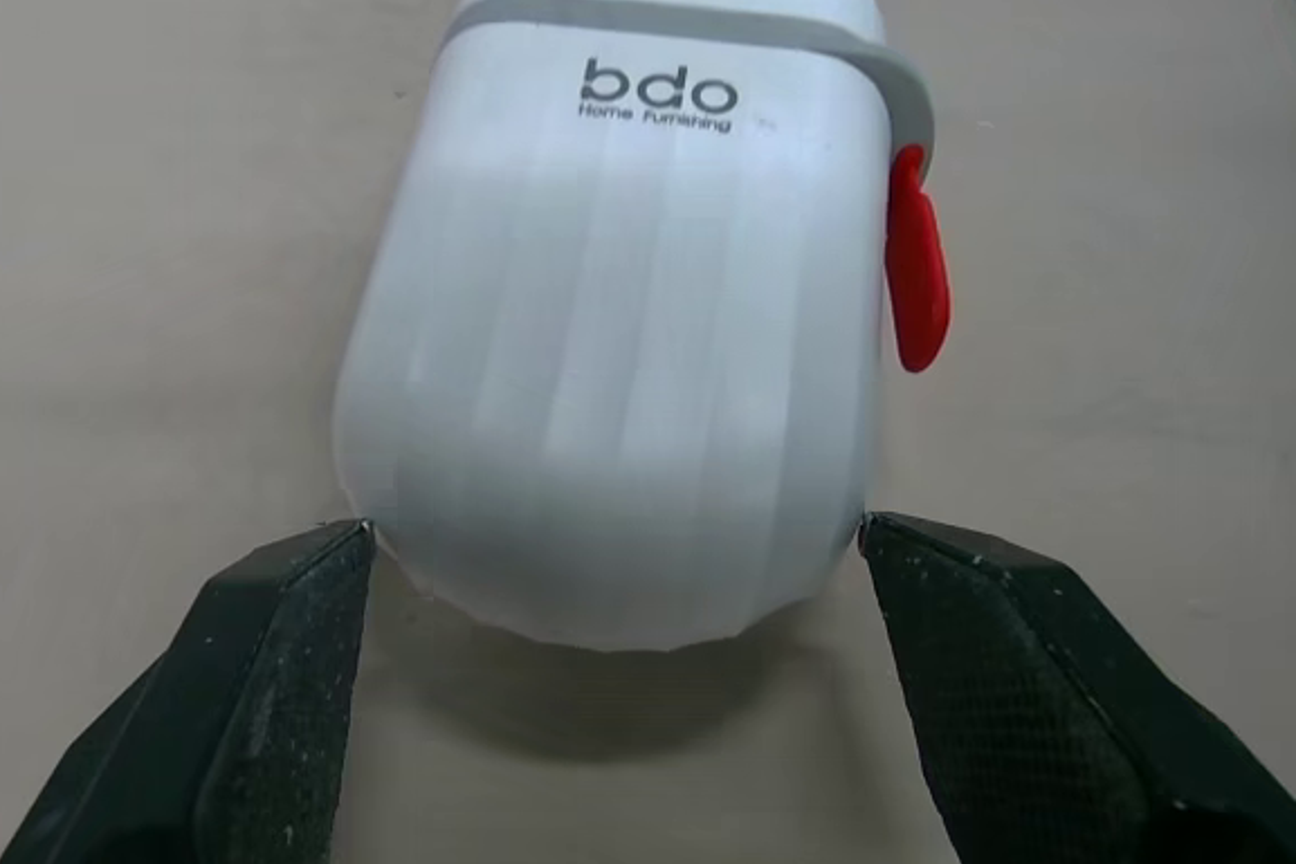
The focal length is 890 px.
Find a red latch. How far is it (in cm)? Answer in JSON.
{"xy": [919, 286], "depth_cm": 11.7}
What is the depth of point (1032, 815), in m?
0.069
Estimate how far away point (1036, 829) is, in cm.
6.9
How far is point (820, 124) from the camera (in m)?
0.105
